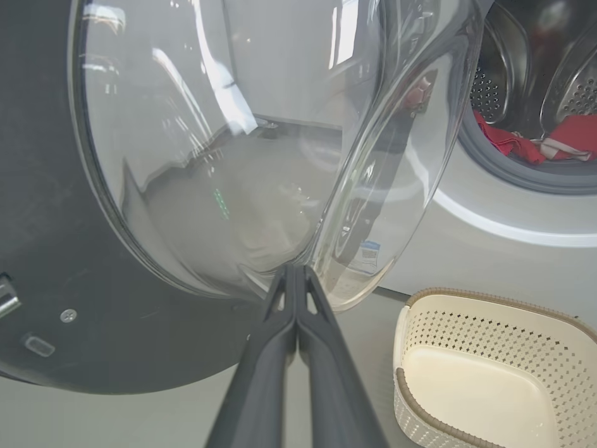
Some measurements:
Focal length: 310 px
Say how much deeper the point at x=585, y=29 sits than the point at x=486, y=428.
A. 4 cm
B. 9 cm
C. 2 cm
B. 9 cm

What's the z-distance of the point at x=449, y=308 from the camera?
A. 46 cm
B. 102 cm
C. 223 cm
A. 46 cm

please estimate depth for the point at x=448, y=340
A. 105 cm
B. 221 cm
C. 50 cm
C. 50 cm

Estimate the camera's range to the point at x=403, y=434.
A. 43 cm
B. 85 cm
A. 43 cm

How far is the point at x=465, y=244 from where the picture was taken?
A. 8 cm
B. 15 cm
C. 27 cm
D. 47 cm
D. 47 cm

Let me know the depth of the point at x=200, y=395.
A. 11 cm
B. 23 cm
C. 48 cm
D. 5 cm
C. 48 cm

